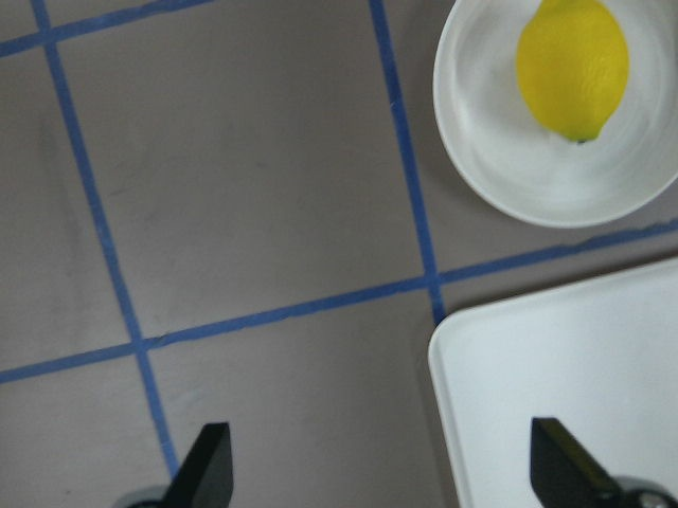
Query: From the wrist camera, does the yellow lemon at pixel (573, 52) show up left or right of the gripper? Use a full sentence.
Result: To grasp the yellow lemon at pixel (573, 52), the jaws have to slide right.
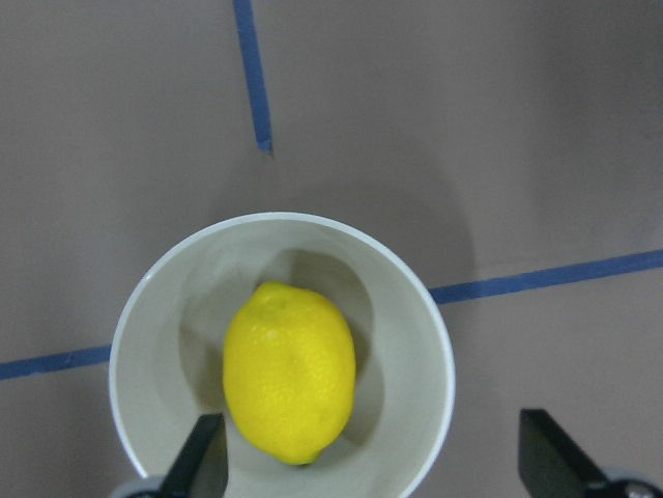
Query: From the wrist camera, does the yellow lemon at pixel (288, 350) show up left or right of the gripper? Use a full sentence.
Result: To grasp the yellow lemon at pixel (288, 350), the jaws have to slide left.
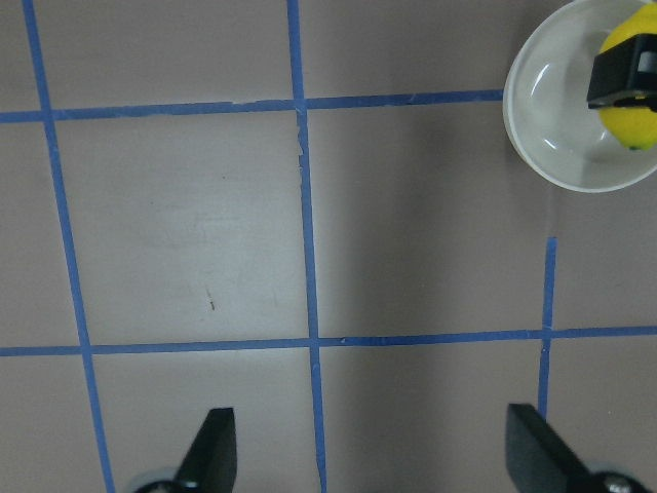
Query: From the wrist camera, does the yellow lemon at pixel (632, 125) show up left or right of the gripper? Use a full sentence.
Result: To grasp the yellow lemon at pixel (632, 125), the jaws have to slide right.
